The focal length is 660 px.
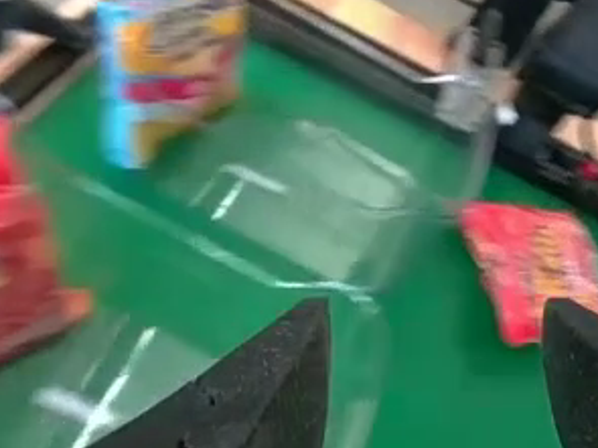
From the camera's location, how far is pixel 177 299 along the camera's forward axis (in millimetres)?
412

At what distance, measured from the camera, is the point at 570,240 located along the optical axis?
511 mm

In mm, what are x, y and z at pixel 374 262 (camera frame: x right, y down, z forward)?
(56, 28, 483)

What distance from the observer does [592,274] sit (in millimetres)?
500

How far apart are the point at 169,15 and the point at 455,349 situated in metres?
0.293

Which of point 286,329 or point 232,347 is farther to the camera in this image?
point 232,347

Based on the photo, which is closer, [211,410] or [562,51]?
[211,410]

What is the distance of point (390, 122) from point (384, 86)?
4.6 centimetres

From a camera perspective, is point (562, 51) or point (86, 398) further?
point (562, 51)

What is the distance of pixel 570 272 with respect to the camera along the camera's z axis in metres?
0.487

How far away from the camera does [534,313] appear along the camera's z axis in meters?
0.455

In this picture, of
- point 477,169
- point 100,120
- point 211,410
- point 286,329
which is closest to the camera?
point 211,410

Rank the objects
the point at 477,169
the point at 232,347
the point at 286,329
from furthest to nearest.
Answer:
the point at 477,169, the point at 232,347, the point at 286,329

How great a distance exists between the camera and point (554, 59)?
0.530 m

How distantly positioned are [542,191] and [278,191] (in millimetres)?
268

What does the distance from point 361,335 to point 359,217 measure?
0.340ft

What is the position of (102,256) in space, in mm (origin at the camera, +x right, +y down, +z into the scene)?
(-117, 19, 414)

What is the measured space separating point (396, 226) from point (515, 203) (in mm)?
140

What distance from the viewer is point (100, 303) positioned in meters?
0.394

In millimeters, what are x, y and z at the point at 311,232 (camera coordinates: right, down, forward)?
(10, 6, 480)

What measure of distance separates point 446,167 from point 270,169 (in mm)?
170

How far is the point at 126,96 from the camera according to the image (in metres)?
0.414

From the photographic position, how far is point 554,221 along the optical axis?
517 millimetres
